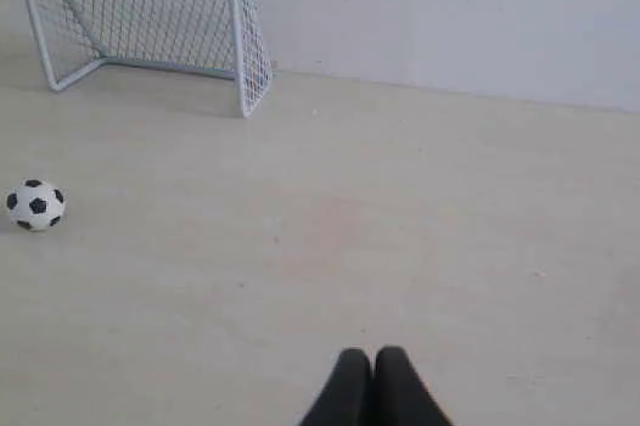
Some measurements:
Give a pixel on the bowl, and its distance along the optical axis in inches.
No bowl in view
